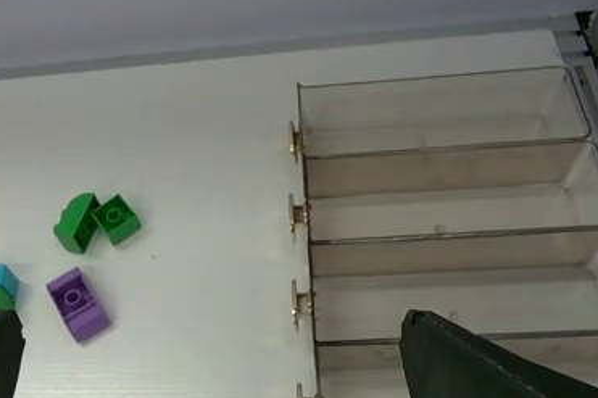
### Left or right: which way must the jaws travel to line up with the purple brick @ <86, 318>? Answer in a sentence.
To line up with the purple brick @ <86, 318>, the gripper must shift left.

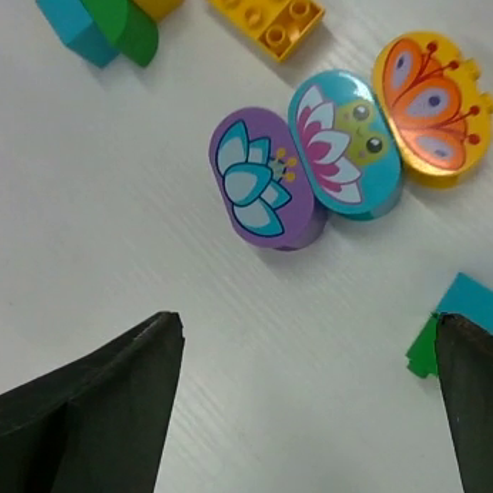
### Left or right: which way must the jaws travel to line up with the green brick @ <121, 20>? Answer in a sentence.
To line up with the green brick @ <121, 20>, the gripper must shift left.

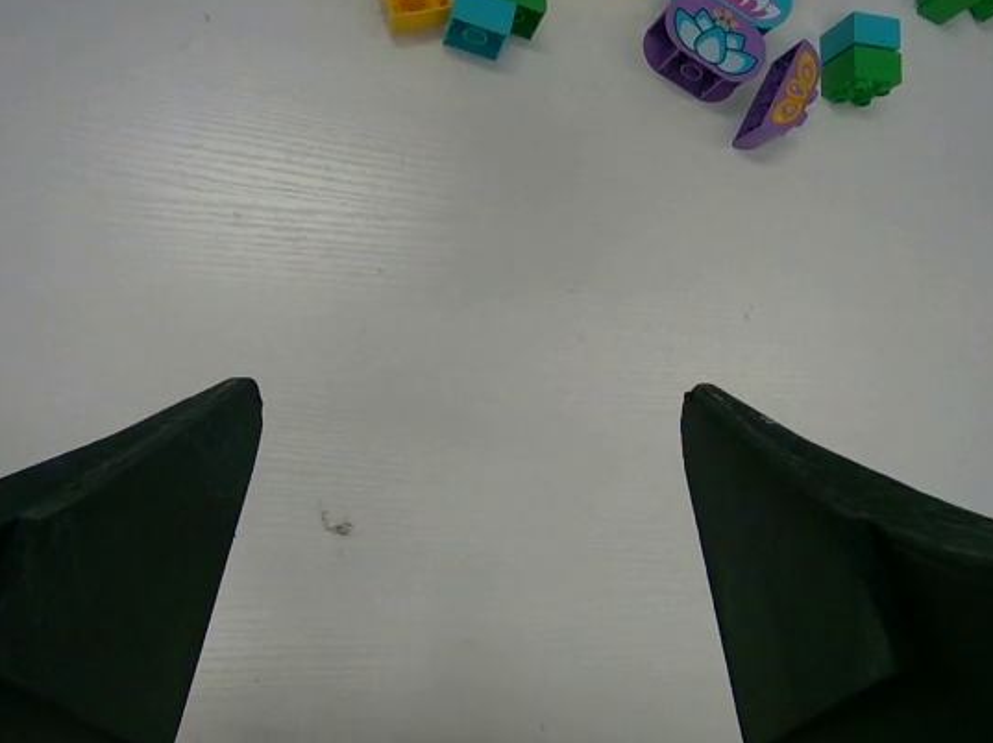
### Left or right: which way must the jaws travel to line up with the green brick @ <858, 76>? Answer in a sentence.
To line up with the green brick @ <858, 76>, the gripper must shift right.

